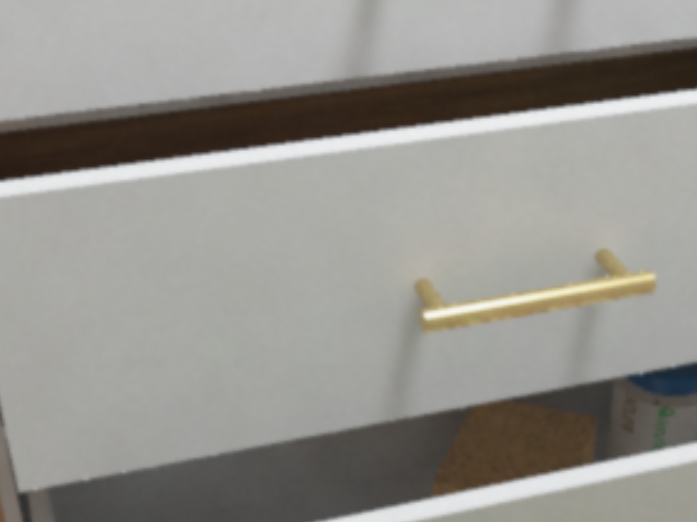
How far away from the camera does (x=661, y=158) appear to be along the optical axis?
23.84 inches

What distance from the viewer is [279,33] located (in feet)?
1.887

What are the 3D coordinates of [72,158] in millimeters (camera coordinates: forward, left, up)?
(751, 155, 57)

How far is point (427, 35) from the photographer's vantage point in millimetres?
595

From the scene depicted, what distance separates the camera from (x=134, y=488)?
2.601ft

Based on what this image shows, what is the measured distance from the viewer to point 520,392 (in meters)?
0.647

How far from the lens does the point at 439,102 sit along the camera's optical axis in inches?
31.47

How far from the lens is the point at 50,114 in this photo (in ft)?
1.848

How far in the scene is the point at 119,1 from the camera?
550mm

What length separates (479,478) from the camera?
746 millimetres

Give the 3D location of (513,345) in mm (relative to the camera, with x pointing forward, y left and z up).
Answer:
(632, -80, -41)
